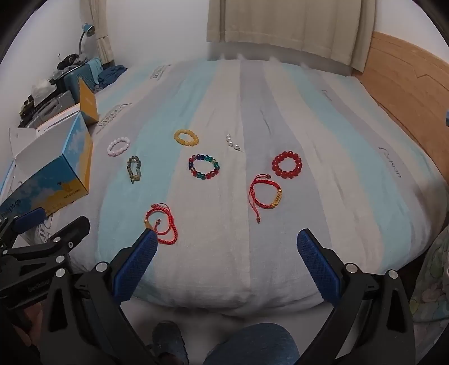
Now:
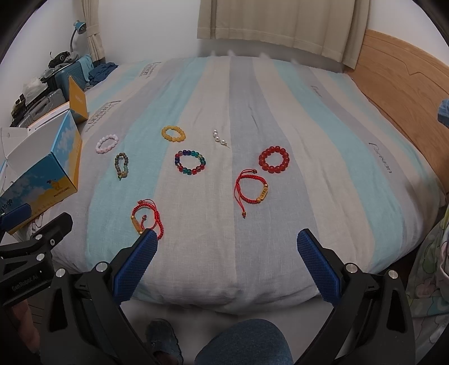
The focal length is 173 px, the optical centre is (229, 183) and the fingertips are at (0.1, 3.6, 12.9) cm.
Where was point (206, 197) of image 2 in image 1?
[220, 201]
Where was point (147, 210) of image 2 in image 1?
[161, 214]
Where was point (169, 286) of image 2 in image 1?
[181, 289]
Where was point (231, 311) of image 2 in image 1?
[240, 314]
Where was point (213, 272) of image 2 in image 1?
[226, 275]
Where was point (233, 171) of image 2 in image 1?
[246, 175]
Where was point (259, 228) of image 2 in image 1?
[272, 233]
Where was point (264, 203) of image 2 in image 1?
[278, 208]
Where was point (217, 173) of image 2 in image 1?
[230, 178]
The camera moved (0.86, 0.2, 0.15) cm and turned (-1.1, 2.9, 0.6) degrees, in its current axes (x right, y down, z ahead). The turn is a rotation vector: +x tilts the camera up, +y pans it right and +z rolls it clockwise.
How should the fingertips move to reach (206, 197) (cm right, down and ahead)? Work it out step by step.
Match in image 1: (220, 201)
Lens distortion: small
Without the rotation = (220, 201) rotated by (1.1, -2.9, -0.6) degrees = (211, 198)
Disparity in x = 211 − 206 = 5 px, too small to triangulate
Depth by eye ≈ 29.1 cm
Right of the camera = (x − centre x) × depth / focal length = (206 − 229) × 29.1 / 173 = -3.9 cm
Down from the camera = (y − centre y) × depth / focal length = (197 − 183) × 29.1 / 173 = 2.4 cm
Offset = (right, down, depth) − fingertips = (-3.9, 2.4, 29.1) − (0.1, 3.6, 12.9) = (-4.0, -1.2, 16.2) cm
Between the fingers? no
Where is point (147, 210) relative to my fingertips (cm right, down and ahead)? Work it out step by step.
Match in image 1: (161, 214)
Lens distortion: small
Without the rotation = (161, 214) rotated by (1.1, -2.9, -0.6) degrees = (151, 212)
Disparity in x = 151 − 147 = 4 px, too small to triangulate
Depth by eye ≈ 26.5 cm
Right of the camera ≈ -13.8 cm
Down from the camera ≈ 4.6 cm
Offset = (right, down, depth) − fingertips = (-13.8, 4.6, 26.5) − (0.1, 3.6, 12.9) = (-13.9, 1.0, 13.6) cm
Between the fingers? no
